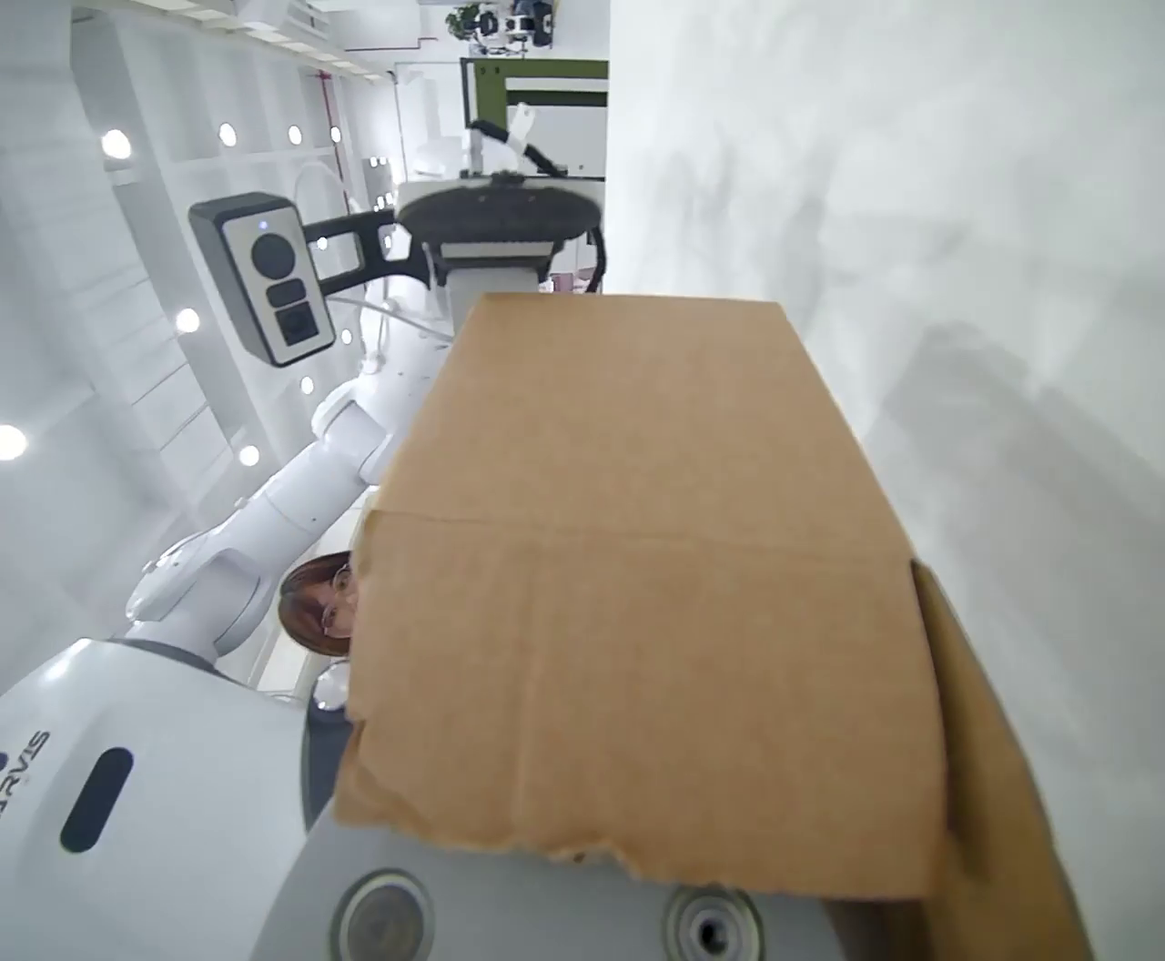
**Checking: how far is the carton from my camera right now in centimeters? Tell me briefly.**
The carton has a depth from the camera of 5.5 centimetres.

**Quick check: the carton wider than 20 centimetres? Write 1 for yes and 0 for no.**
0

